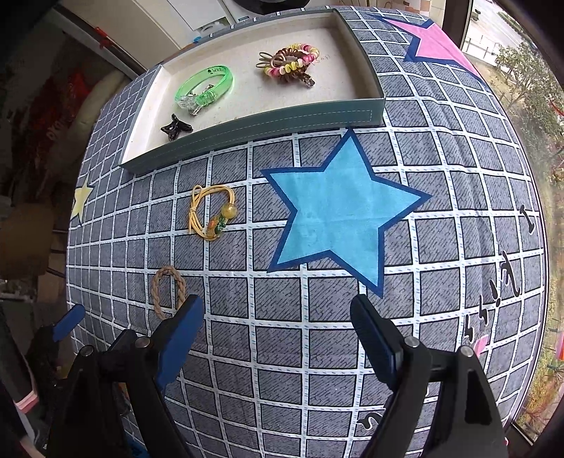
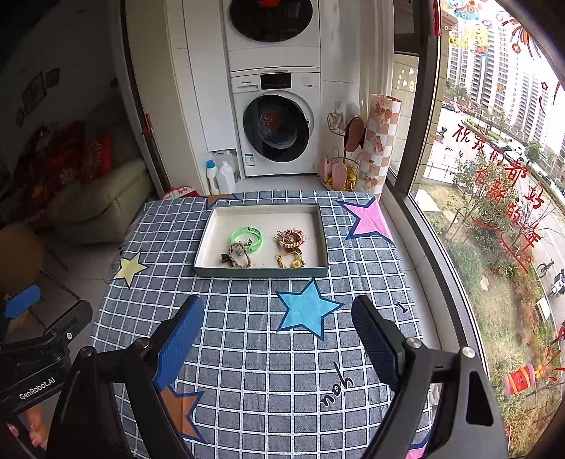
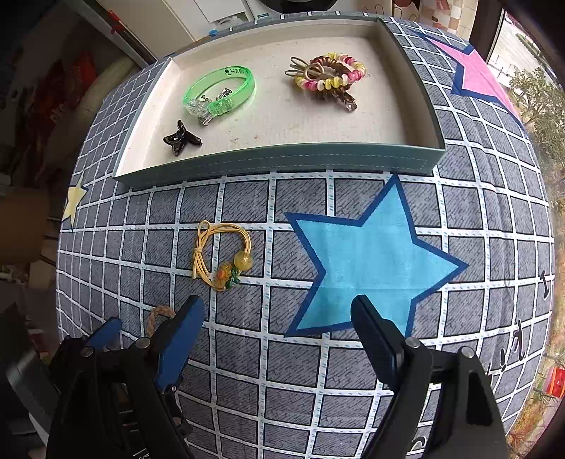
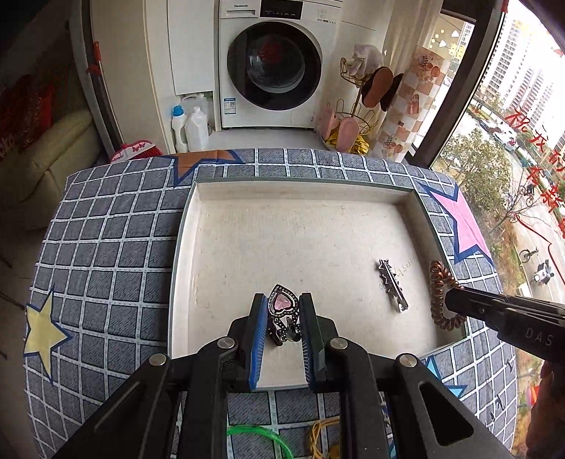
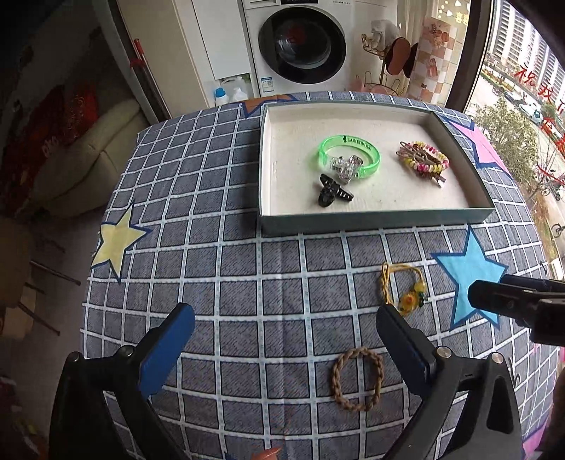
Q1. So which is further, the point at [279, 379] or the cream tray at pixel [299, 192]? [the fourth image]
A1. the cream tray at pixel [299, 192]

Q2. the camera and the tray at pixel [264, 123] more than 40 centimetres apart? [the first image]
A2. no

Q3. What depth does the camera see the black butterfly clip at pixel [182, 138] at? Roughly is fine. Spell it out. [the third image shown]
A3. seventeen centimetres

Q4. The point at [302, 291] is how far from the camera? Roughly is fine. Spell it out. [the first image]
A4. sixteen centimetres

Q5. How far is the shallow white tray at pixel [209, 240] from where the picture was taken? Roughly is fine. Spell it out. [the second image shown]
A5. fifty-four centimetres

